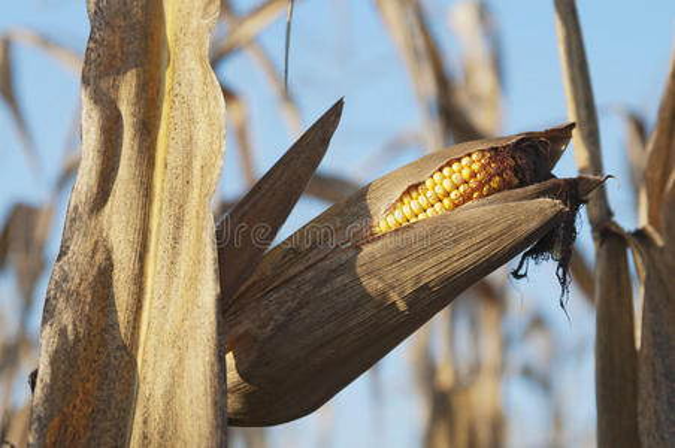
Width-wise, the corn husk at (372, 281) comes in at 79 mm.
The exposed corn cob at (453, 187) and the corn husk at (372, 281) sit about 73 mm from each other.
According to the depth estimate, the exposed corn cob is 674 mm from the camera.
